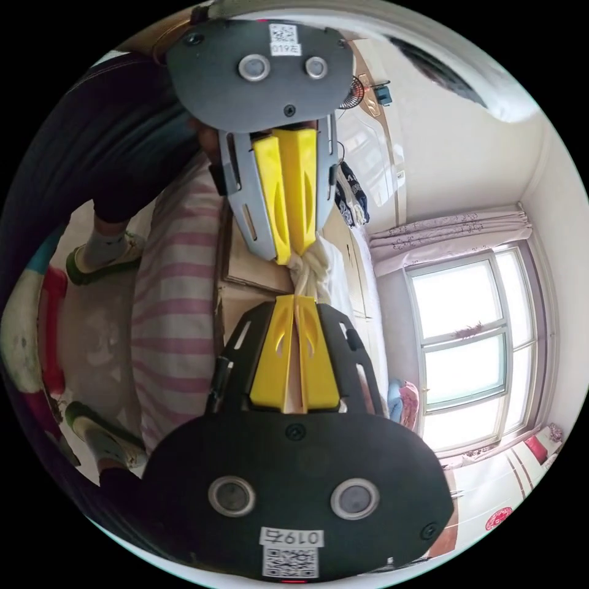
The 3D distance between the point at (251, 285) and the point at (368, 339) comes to three feet.
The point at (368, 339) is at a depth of three feet.
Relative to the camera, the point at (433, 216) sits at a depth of seven feet.
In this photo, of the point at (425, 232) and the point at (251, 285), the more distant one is the point at (425, 232).
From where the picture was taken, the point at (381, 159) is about four feet away.
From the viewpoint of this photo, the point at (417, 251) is seven feet away.
